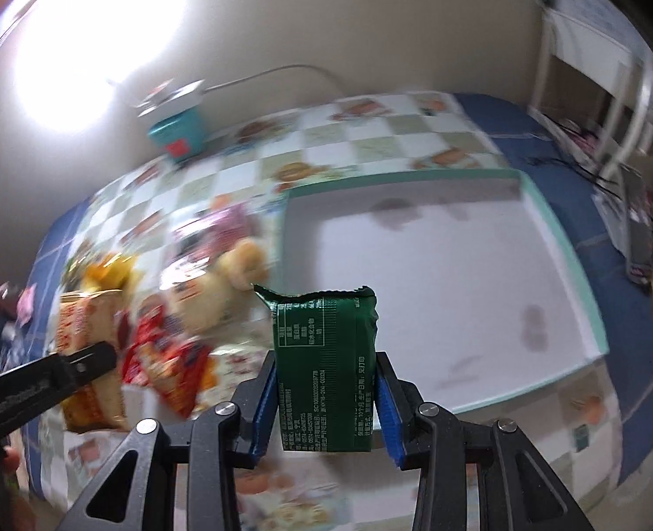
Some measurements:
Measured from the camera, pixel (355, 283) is 23.5 centimetres away.
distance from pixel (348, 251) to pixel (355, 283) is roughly 3.5 centimetres
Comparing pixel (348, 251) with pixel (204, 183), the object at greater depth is pixel (204, 183).
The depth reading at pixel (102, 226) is 37.1 centimetres.
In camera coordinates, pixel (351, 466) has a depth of 15.8 centimetres.
